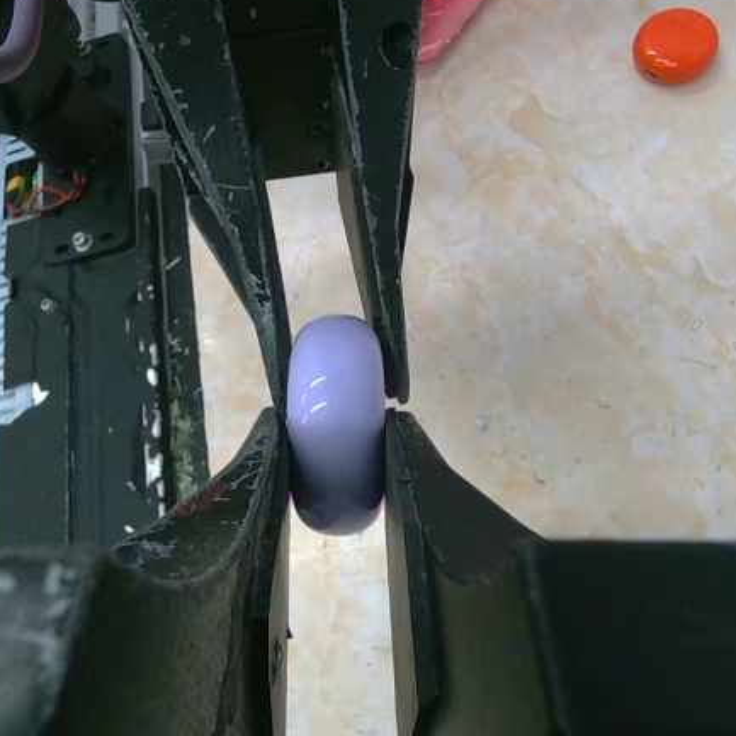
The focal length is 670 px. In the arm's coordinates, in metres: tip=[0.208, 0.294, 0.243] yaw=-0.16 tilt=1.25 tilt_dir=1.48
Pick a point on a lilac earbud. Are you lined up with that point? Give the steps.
Lilac earbud: at (335, 369)
Going straight down, the gripper lands at: (350, 424)
Error right in the picture ≈ 0.001 m
Error up in the picture ≈ 0.006 m
Picture right, in the arm's axes = (cos(yaw), sin(yaw)) = (cos(-0.16), sin(-0.16)) = (0.987, -0.159)
Picture up, in the arm's axes = (-sin(yaw), cos(yaw)) = (0.159, 0.987)
Move = error right × picture right + error up × picture up = 0.001 × (0.987, -0.159) + 0.006 × (0.159, 0.987) = (0.002, 0.006) m
Goal = tip + move = (0.208, 0.294) + (0.002, 0.006) = (0.210, 0.300) m
Distance to move = √(0.002² + 0.006²) = 0.006 m
Lined up (within 0.02 m)? 0.006 < 0.02, so yes
